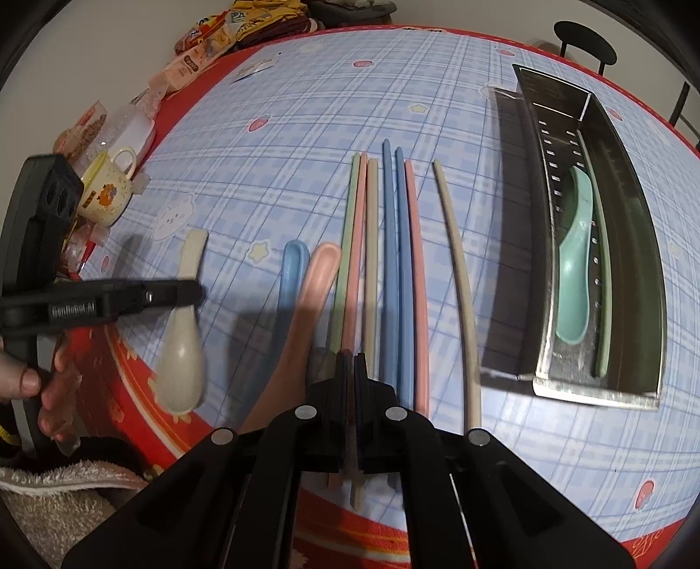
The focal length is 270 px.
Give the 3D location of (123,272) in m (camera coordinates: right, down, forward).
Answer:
(-0.258, -0.022, 0.228)

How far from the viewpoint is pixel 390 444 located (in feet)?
0.23

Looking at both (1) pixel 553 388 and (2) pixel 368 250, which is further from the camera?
(2) pixel 368 250

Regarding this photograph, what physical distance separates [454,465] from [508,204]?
0.16m

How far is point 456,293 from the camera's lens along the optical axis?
0.14m

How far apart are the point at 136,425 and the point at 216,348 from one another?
0.13m

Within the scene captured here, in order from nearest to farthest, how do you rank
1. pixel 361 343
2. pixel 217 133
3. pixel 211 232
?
pixel 361 343 → pixel 211 232 → pixel 217 133

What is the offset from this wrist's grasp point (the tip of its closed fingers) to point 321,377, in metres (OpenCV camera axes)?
(-0.016, 0.011, 0.014)

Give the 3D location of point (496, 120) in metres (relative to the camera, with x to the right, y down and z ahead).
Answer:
(0.133, -0.154, 0.179)

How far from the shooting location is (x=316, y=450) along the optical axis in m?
0.07

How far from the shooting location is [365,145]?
0.20 metres

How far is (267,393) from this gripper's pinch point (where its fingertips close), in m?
0.05

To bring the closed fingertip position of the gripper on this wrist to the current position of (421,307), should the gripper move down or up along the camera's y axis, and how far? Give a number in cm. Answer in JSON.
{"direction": "up", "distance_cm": 2.8}

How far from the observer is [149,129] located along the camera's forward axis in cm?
31.1

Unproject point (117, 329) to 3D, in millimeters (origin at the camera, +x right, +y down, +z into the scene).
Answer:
(-241, 40, 203)

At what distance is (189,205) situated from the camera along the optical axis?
0.747 feet

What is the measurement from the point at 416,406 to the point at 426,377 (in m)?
0.01

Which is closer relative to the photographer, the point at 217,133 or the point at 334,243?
the point at 334,243

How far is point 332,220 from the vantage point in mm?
177

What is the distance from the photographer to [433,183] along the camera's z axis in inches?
6.66

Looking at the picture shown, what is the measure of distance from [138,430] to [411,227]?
0.28 meters

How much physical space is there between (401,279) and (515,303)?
0.07 meters

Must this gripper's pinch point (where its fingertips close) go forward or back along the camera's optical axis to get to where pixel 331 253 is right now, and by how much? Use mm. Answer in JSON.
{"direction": "forward", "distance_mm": 25}

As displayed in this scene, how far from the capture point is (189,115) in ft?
1.09

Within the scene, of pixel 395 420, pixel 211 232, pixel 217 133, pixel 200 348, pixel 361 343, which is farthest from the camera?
pixel 217 133

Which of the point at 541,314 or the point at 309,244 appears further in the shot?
the point at 309,244

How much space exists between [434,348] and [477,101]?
236 millimetres
